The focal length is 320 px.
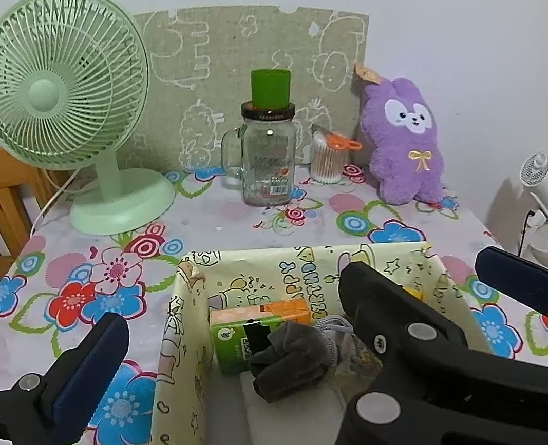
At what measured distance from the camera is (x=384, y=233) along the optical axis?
40.5cm

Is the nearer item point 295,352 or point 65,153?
point 295,352

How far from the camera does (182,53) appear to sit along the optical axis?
438 mm

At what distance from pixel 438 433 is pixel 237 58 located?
520 millimetres

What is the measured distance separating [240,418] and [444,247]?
33.2 cm

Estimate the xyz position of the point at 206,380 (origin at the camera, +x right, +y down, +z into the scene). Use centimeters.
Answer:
(-4.9, 11.9, 21.3)

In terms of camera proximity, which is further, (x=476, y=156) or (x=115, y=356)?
(x=476, y=156)

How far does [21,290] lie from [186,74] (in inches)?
15.85

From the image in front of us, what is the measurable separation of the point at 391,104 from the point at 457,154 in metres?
0.271

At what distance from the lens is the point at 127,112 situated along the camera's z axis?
297 millimetres

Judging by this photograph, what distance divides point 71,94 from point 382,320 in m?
0.319

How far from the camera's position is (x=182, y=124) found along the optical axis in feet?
1.665

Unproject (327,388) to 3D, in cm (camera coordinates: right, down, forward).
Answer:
(3.9, 11.8, 20.2)

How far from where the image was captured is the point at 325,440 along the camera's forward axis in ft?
0.560

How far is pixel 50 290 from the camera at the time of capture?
0.976 ft

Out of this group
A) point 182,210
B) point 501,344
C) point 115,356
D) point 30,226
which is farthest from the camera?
point 30,226

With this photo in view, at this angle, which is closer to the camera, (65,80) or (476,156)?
(65,80)

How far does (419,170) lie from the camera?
444 mm

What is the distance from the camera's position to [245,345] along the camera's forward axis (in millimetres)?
214

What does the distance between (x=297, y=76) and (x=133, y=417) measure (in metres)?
0.514

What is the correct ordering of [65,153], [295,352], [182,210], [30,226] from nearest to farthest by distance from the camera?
[295,352] → [65,153] → [182,210] → [30,226]

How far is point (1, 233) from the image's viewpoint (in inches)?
20.59

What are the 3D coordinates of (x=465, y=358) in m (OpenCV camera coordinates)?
(0.042, 0.029, 0.055)
